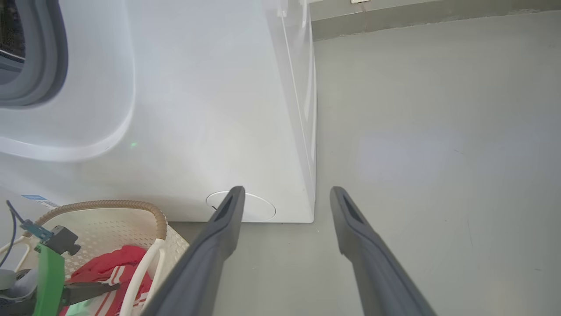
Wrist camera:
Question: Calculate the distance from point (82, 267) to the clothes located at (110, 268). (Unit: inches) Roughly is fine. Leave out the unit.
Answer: 3

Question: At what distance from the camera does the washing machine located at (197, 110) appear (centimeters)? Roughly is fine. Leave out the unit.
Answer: 17

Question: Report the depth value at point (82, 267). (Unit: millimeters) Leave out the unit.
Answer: 369

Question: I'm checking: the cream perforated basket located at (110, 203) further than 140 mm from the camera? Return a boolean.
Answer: true

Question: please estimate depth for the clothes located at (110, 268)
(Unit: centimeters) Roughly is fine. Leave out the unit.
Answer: 36

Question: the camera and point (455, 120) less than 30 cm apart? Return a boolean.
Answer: false

